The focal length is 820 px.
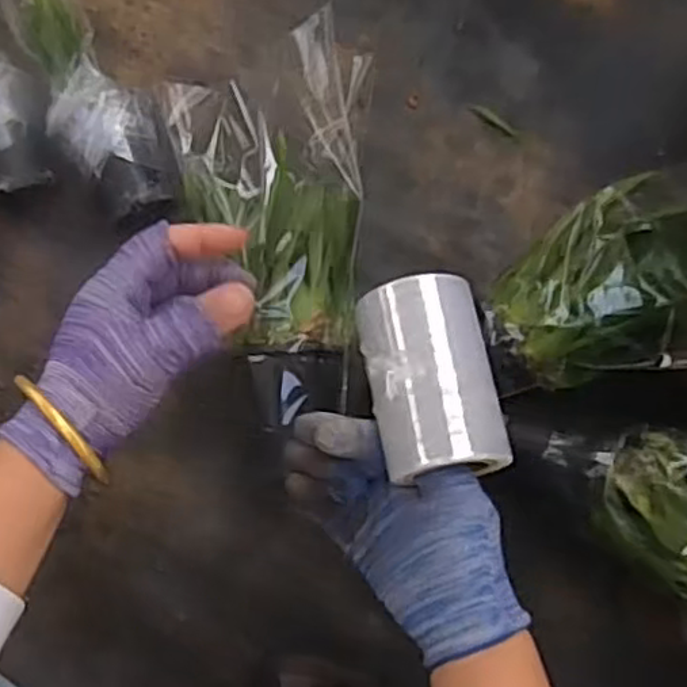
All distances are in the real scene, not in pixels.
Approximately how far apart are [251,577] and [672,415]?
344 millimetres

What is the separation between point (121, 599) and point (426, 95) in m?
0.515

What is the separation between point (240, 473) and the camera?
69.1 cm

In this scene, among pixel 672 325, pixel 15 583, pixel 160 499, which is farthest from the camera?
pixel 160 499

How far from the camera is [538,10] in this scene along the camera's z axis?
29.79 inches

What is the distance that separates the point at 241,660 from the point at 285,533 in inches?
4.37

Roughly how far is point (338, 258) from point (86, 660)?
15.90 inches

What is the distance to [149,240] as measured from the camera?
0.409 metres

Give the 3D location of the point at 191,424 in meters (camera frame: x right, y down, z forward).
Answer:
(-0.137, 0.072, 0.699)

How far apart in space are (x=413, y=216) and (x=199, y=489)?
29.7 centimetres

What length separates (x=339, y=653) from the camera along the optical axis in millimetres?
657

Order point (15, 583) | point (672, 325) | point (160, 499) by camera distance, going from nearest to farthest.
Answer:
point (15, 583)
point (672, 325)
point (160, 499)

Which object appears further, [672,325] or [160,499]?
[160,499]

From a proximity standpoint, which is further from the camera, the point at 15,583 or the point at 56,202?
the point at 56,202

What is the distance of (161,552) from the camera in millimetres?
683

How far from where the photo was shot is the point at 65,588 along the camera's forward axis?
67.3cm

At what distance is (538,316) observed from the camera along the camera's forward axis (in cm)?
62.3

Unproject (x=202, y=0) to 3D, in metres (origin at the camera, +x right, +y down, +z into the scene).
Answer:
(-0.137, -0.317, 0.762)

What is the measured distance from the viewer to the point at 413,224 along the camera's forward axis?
0.726 meters

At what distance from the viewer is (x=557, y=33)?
2.473 feet

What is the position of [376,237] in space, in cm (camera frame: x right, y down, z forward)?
(2.0, -8.8, 72.5)
